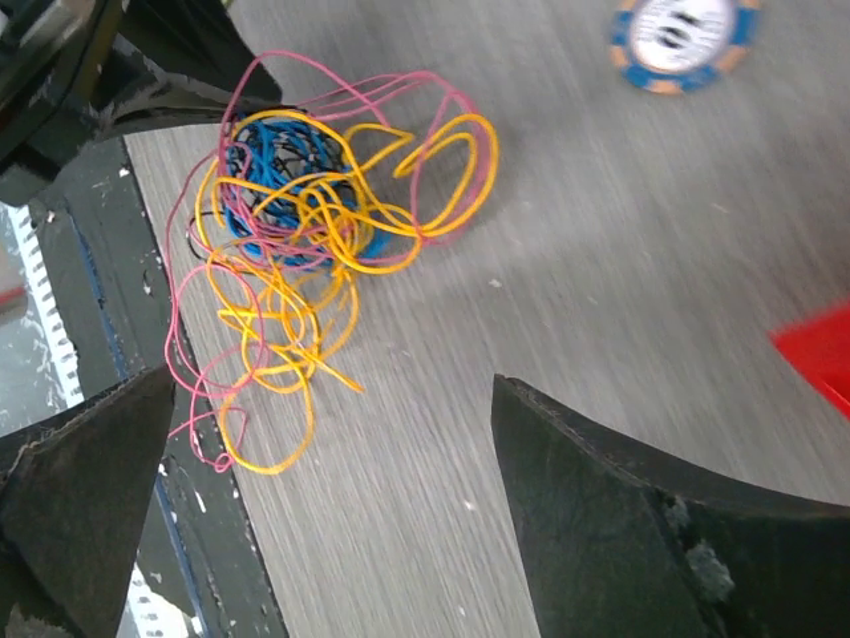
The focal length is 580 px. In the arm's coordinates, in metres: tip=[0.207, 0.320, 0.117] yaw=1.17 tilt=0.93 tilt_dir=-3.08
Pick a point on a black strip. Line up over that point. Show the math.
Black strip: pixel (100, 192)
Where the gripper would land: (462, 345)
Offset right in the image ≈ -0.228 m
Offset up in the image ≈ 0.078 m
Image right, in the arm's axes = (cos(yaw), sin(yaw)) = (cos(1.17), sin(1.17)) = (0.390, 0.921)
Image up, in the arm's axes = (-sin(yaw), cos(yaw)) = (-0.921, 0.390)
Move = offset right · image right + offset up · image up = -0.228 · (0.390, 0.921) + 0.078 · (-0.921, 0.390) = (-0.161, -0.180) m
Target = tip + move = (0.207, 0.320) + (-0.161, -0.180) = (0.046, 0.140) m
Length of the move = √((-0.161)² + (-0.180)²) = 0.241 m
Already lined up (within 0.02 m)? 0.241 ≥ 0.02, so no
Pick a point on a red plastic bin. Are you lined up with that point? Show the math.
Red plastic bin: pixel (840, 348)
Where the gripper would land: (462, 345)
Offset right in the image ≈ 0.113 m
Offset up in the image ≈ 0.010 m
Image right, in the arm's axes = (cos(yaw), sin(yaw)) = (cos(1.17), sin(1.17)) = (0.390, 0.921)
Image up, in the arm's axes = (-sin(yaw), cos(yaw)) = (-0.921, 0.390)
Move = offset right · image right + offset up · image up = 0.113 · (0.390, 0.921) + 0.010 · (-0.921, 0.390) = (0.035, 0.108) m
Target = tip + move = (0.207, 0.320) + (0.035, 0.108) = (0.242, 0.428) m
Length of the move = √(0.035² + 0.108²) = 0.114 m
Lined up (within 0.02 m)? 0.114 ≥ 0.02, so no
